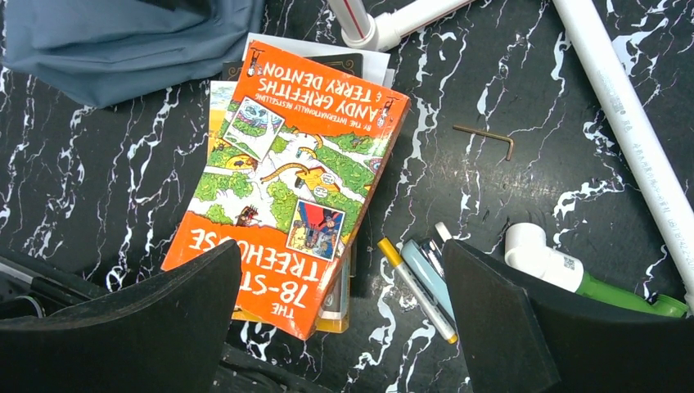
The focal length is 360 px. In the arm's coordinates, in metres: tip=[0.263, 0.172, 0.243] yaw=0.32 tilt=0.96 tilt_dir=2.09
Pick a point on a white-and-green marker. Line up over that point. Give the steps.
White-and-green marker: pixel (573, 274)
Going straight down, the gripper lands at: (402, 229)
Gap right in the image ≈ 0.145 m
Gap up in the image ≈ -0.035 m
Image right, in the arm's axes = (cos(yaw), sin(yaw)) = (cos(0.32), sin(0.32)) = (0.949, 0.315)
Image up, in the arm's axes = (-sin(yaw), cos(yaw)) = (-0.315, 0.949)
Move = gap right · image right + gap up · image up = 0.145 · (0.949, 0.315) + (-0.035) · (-0.315, 0.949) = (0.149, 0.012) m
Target = tip + move = (0.263, 0.172) + (0.149, 0.012) = (0.412, 0.184) m
Distance to move = √(0.149² + 0.012²) = 0.149 m
Lined up to begin with (within 0.02 m)? 0.149 ≥ 0.02, so no
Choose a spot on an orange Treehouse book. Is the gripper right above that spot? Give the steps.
Orange Treehouse book: pixel (295, 164)
Going straight down, the gripper lands at: (402, 229)
Gap right in the image ≈ -0.068 m
Gap up in the image ≈ 0.053 m
Image right, in the arm's axes = (cos(yaw), sin(yaw)) = (cos(0.32), sin(0.32)) = (0.949, 0.315)
Image up, in the arm's axes = (-sin(yaw), cos(yaw)) = (-0.315, 0.949)
Move = gap right · image right + gap up · image up = -0.068 · (0.949, 0.315) + 0.053 · (-0.315, 0.949) = (-0.081, 0.029) m
Target = tip + move = (0.263, 0.172) + (-0.081, 0.029) = (0.182, 0.201) m
Distance to move = √((-0.081)² + 0.029²) = 0.086 m
Lined up (within 0.02 m)? 0.086 ≥ 0.02, so no
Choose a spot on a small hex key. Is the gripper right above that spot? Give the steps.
Small hex key: pixel (487, 134)
Going straight down, the gripper lands at: (402, 229)
Gap right in the image ≈ 0.085 m
Gap up in the image ≈ 0.094 m
Image right, in the arm's axes = (cos(yaw), sin(yaw)) = (cos(0.32), sin(0.32)) = (0.949, 0.315)
Image up, in the arm's axes = (-sin(yaw), cos(yaw)) = (-0.315, 0.949)
Move = gap right · image right + gap up · image up = 0.085 · (0.949, 0.315) + 0.094 · (-0.315, 0.949) = (0.051, 0.116) m
Target = tip + move = (0.263, 0.172) + (0.051, 0.116) = (0.314, 0.288) m
Distance to move = √(0.051² + 0.116²) = 0.127 m
Lined up (within 0.02 m)? 0.127 ≥ 0.02, so no
